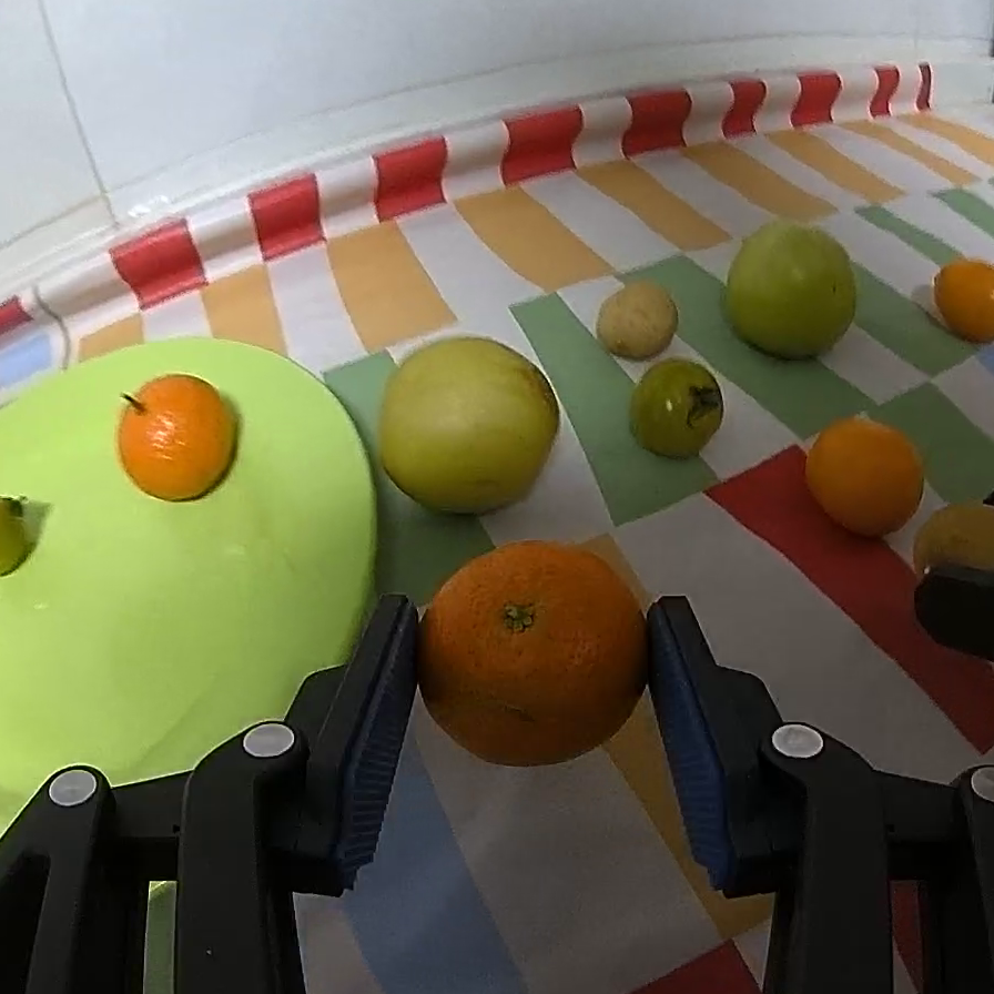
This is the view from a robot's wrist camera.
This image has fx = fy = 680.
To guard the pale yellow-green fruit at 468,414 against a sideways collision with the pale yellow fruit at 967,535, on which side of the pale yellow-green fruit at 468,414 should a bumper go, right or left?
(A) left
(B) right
B
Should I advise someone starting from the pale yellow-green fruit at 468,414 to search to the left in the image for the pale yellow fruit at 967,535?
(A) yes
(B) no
B
